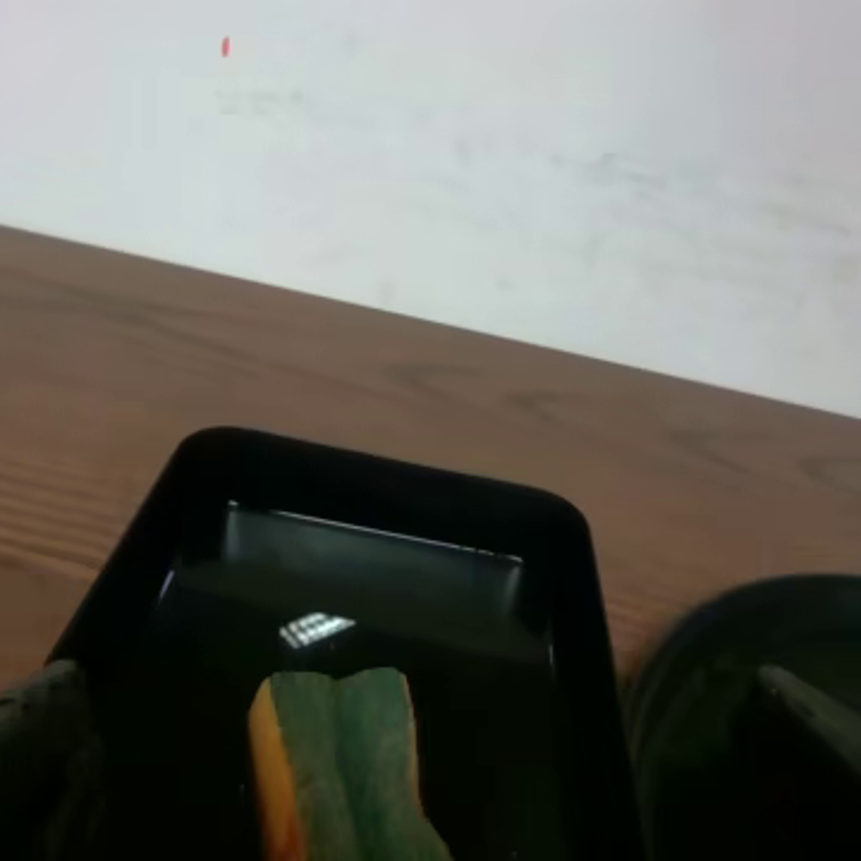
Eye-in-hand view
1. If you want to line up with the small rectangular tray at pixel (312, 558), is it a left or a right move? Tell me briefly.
My answer: left.
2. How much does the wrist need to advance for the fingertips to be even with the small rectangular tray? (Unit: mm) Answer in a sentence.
I'd say 219 mm.
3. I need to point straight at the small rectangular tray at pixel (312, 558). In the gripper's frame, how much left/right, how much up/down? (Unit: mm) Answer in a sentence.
Move 46 mm to the left and 133 mm down.
